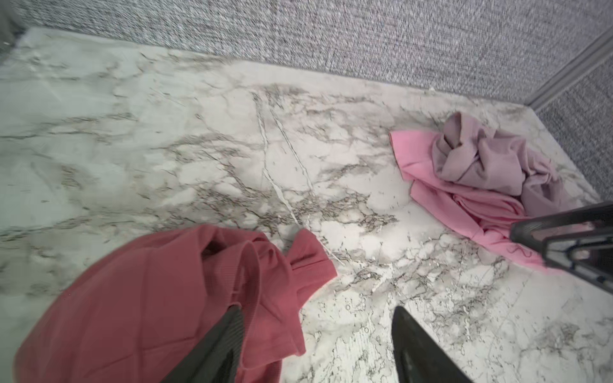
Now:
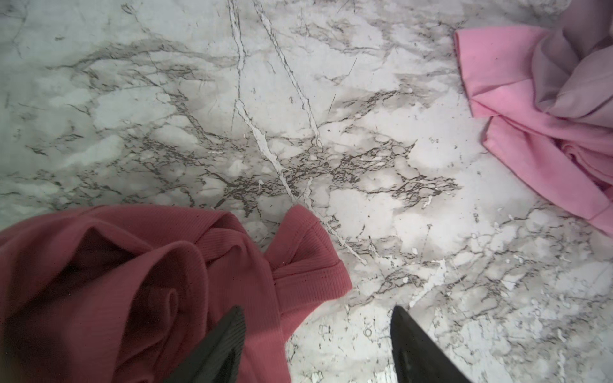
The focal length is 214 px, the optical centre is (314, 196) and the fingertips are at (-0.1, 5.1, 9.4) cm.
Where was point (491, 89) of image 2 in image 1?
[411, 164]
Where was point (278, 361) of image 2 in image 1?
[295, 320]
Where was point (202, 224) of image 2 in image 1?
[250, 238]
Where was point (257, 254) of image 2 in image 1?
[282, 256]
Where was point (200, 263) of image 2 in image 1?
[255, 255]
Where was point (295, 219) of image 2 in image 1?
[303, 237]
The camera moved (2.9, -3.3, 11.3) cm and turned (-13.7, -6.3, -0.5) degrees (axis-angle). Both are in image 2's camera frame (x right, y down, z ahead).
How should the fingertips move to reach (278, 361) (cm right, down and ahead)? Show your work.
Same point in image 1: (295, 320)
Lens distortion: small
Corrected for the turn = (295, 320) rotated by (13.7, 6.3, 0.5) degrees = (319, 259)
Disparity in y = 259 − 361 = -102 px
Pixels from centre = 259 − 196 = 63 px
Depth = (focal length × move down − pixels from centre × move ahead) ÷ disparity = (214 × (-3.3) − 63 × 11.3) ÷ (-102) = (-706.2 − 711.9) ÷ (-102) = -1418.1 ÷ (-102) = 13.9 cm
Right of the camera ≈ -2.4 cm
Down from the camera ≈ 10.0 cm
From the fingertips = (right, down, depth) − fingertips = (-2.4, 10.0, 13.9) − (-0.1, 5.1, 9.4) = (-2.3, 4.9, 4.5) cm
Between the fingers? no
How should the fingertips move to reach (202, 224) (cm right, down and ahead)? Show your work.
Same point in image 1: (250, 238)
Lens distortion: small
Corrected for the turn = (250, 238) rotated by (13.7, 6.3, 0.5) degrees = (276, 185)
Disparity in x = 276 − 202 = 74 px
Pixels from centre = 276 − 314 = -38 px
Depth = (focal length × move right − pixels from centre × move ahead) ÷ disparity = (214 × 2.9 − (-38) × 11.3) ÷ 74 = (620.6 − (-429.4)) ÷ 74 = 1050 ÷ 74 = 14.2 cm
Right of the camera ≈ -7.5 cm
Down from the camera ≈ 1.7 cm
From the fingertips = (right, down, depth) − fingertips = (-7.5, 1.7, 14.2) − (-0.1, 5.1, 9.4) = (-7.4, -3.4, 4.8) cm
Between the fingers? no
